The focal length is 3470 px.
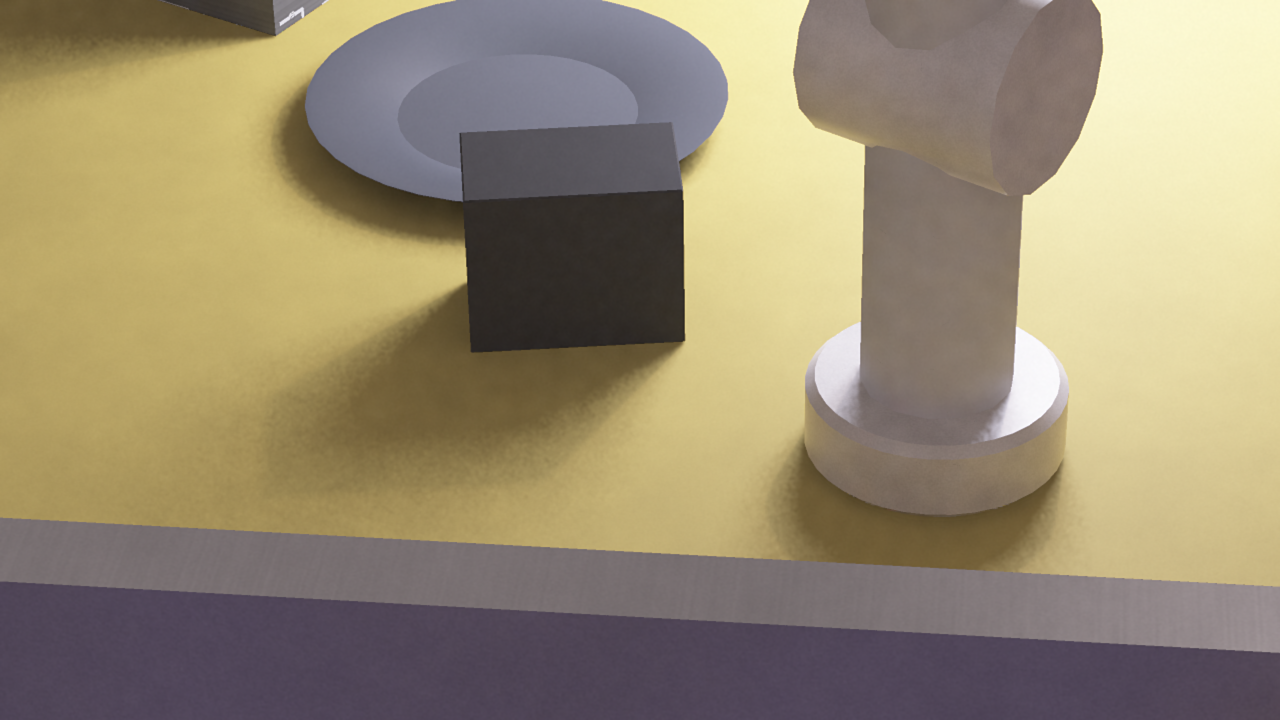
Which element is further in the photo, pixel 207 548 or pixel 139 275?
pixel 139 275

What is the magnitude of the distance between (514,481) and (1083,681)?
0.781 meters

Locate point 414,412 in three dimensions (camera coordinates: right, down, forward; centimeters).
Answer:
(-9.5, 2.2, 145.9)

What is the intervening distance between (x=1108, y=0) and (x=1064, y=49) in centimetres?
45.3

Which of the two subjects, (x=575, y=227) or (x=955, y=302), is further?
(x=575, y=227)

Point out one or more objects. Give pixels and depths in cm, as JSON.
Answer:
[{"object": "box", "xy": [573, 237], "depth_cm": 146.6}]

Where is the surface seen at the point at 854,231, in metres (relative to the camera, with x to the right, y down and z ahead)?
(0.097, -0.058, 1.573)

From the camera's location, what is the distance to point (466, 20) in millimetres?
1720

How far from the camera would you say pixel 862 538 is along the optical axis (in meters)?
1.381

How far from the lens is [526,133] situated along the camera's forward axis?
1498mm

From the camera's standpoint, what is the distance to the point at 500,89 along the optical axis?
1.678 meters

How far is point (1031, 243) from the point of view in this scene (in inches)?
61.48

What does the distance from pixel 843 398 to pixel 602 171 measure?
6.04 inches

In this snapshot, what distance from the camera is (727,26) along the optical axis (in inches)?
68.32

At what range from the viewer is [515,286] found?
4.847ft

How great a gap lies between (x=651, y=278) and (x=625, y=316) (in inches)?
0.86

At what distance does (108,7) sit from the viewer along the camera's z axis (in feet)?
5.784
